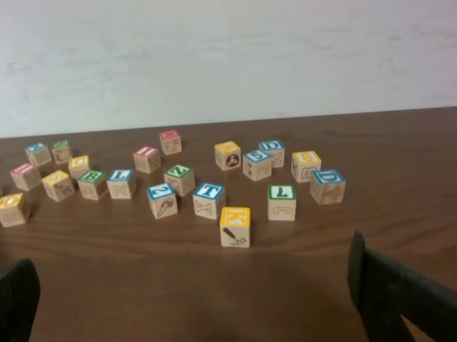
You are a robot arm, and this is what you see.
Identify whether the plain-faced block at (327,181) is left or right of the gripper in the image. It's right for the plain-faced block at (327,181).
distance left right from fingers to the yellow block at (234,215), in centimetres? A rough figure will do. Something like 5 cm right.
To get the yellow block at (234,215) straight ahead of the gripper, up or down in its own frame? Move down.
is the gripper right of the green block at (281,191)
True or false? False.
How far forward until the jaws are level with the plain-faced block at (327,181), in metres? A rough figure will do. 0.25 m from the fingertips.
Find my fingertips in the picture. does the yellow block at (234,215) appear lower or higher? In the picture, the yellow block at (234,215) appears higher than the fingertips.
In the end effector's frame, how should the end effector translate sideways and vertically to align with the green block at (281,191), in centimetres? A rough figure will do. It's 11 cm right and 10 cm down.
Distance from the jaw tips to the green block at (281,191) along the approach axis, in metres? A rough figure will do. Roughly 0.24 m.
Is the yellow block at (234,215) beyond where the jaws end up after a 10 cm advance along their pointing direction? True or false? True.
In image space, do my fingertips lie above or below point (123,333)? In the photo, the fingertips are above point (123,333).
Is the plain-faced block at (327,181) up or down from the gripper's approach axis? The gripper should go down.
